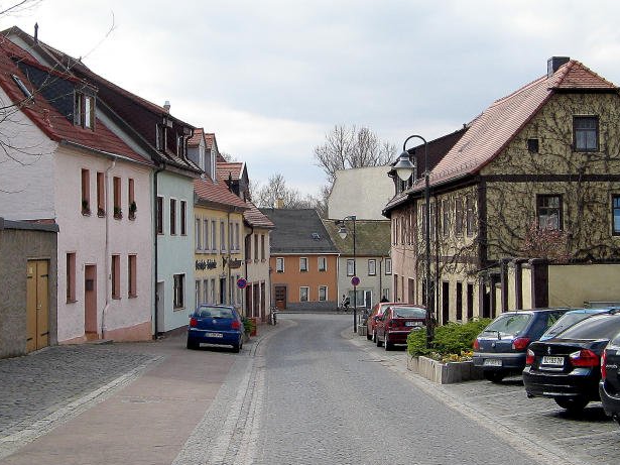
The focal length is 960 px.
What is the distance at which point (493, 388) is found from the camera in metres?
18.9

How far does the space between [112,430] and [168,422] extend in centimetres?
127

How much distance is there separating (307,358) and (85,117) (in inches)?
429

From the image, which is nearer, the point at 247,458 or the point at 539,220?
the point at 247,458

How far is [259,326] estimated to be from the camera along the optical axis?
58.4 meters

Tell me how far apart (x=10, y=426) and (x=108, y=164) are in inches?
762

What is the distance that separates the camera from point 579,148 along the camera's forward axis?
113ft

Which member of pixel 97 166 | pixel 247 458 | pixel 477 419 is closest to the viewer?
pixel 247 458

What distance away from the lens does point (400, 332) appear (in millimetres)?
33991

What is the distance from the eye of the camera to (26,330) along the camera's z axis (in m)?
22.8

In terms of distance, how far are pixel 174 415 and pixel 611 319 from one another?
6.73 m

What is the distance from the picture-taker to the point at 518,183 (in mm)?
34113

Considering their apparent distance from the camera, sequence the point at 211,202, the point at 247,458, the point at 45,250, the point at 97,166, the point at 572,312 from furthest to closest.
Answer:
the point at 211,202 > the point at 97,166 > the point at 45,250 > the point at 572,312 > the point at 247,458

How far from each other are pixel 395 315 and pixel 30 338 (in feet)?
48.3

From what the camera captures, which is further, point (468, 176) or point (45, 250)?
point (468, 176)

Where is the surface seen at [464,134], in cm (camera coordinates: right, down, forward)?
(758, -481, 4720)

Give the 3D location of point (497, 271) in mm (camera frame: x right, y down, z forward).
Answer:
(6300, 1318, 32418)

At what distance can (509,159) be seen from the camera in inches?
1342

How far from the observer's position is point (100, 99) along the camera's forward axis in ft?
118

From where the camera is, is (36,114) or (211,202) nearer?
(36,114)

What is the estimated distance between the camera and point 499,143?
113ft

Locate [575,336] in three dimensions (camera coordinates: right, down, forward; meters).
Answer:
(3.88, 1.52, 14.18)

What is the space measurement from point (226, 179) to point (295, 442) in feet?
147
